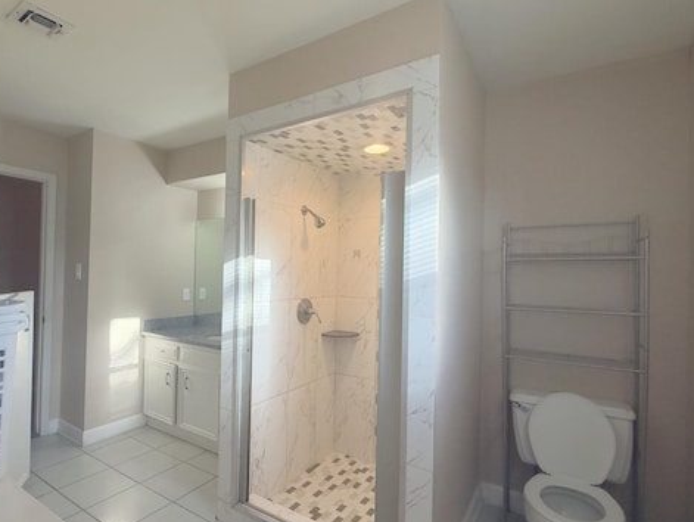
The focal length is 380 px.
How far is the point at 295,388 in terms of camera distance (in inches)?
106

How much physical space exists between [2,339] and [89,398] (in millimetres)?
2374

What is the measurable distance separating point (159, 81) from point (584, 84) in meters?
2.49

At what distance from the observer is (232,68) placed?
213 cm

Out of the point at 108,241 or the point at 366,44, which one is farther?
the point at 108,241

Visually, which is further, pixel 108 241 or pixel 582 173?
pixel 108 241

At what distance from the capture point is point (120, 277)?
3074 millimetres

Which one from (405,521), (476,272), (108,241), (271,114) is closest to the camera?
(405,521)

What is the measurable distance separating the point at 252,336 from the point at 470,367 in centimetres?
124

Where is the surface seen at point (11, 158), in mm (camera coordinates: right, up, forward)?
(-2660, 810, 2740)

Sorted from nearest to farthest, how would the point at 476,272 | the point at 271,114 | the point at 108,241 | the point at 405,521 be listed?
the point at 405,521, the point at 271,114, the point at 476,272, the point at 108,241

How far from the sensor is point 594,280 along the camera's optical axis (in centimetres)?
227

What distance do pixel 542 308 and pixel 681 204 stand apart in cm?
82

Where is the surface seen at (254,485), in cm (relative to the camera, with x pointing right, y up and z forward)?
(-57, -136, 221)

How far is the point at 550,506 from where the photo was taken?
1.98m

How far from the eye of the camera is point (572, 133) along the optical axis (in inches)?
92.3

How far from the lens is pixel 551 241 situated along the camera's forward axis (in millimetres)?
2366

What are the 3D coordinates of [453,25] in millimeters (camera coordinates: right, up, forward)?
(459, 1052, 1792)

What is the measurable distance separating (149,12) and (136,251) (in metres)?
2.11

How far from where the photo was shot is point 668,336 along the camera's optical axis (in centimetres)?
212

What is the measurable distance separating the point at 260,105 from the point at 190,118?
1074mm

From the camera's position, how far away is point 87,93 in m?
2.37

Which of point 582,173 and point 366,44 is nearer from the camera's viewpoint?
point 366,44
